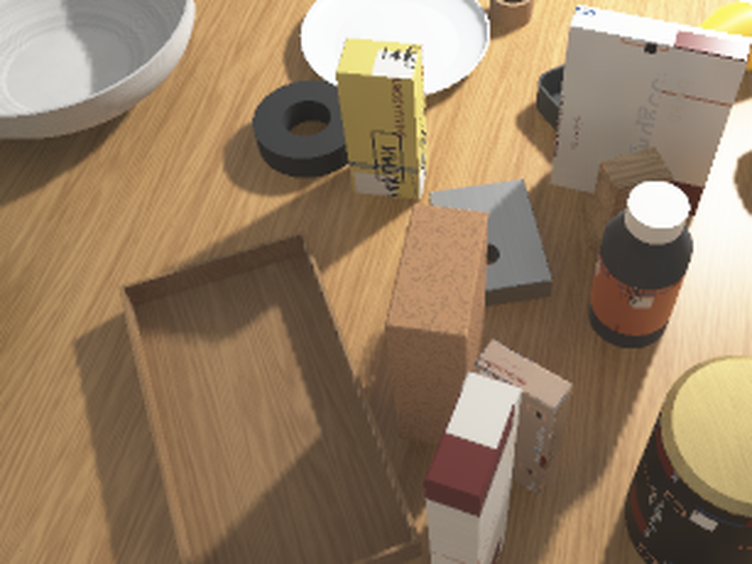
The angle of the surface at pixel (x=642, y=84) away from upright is 0 deg.
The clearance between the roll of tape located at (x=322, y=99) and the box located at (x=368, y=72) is 0.5 cm.
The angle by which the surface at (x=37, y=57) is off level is 1 deg.
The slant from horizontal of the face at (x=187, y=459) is 0 deg.
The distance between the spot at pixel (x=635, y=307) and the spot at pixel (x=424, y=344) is 13.9 cm.
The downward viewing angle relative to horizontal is 55 deg.
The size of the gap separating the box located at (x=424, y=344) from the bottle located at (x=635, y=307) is 6.3 cm.
